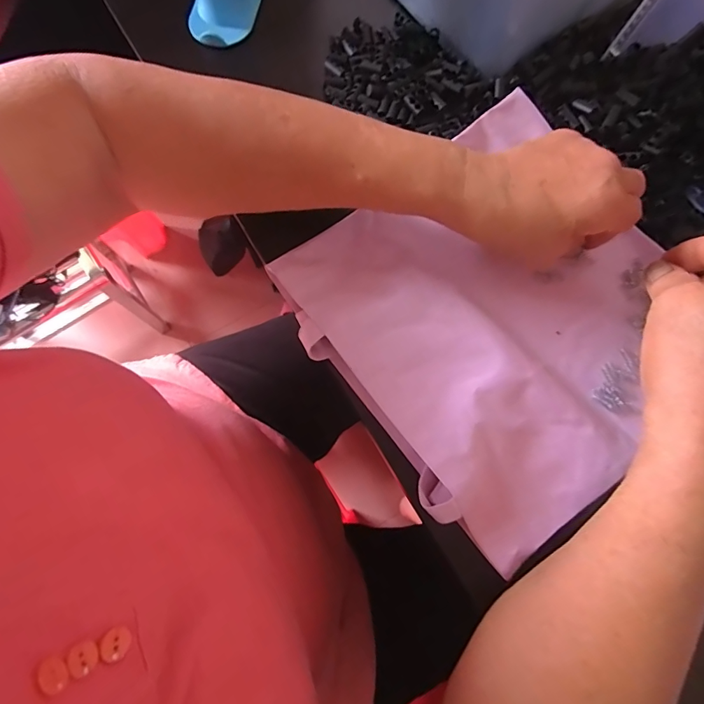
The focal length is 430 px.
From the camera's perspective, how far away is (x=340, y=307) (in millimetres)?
291

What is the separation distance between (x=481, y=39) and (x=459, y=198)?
0.19 metres

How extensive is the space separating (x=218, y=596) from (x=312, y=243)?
229mm

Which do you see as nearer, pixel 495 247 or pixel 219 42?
pixel 495 247

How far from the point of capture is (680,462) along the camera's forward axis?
19.7 centimetres

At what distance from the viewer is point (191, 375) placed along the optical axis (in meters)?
0.44

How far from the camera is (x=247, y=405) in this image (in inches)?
17.70

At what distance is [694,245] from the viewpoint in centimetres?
25.4

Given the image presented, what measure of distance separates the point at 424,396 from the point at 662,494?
132 mm

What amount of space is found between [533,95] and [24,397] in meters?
0.40

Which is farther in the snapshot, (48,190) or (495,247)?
(495,247)

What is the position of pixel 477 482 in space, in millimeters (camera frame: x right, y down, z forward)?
(78, 82, 268)

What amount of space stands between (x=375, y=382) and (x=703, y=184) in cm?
29.8

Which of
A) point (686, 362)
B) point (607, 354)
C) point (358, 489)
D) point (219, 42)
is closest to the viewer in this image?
point (686, 362)

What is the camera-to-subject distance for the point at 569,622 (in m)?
0.21

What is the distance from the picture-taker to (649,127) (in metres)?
0.33

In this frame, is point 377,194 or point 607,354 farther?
point 607,354

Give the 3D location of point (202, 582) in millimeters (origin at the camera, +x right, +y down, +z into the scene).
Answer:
(-74, 114, 213)

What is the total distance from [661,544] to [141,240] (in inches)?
46.24

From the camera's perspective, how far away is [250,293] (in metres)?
1.13

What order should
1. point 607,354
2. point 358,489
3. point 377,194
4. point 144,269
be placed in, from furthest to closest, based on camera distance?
point 144,269
point 358,489
point 607,354
point 377,194

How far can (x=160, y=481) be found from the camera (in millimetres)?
225

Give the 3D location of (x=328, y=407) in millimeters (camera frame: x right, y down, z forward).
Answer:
(-28, 64, 501)
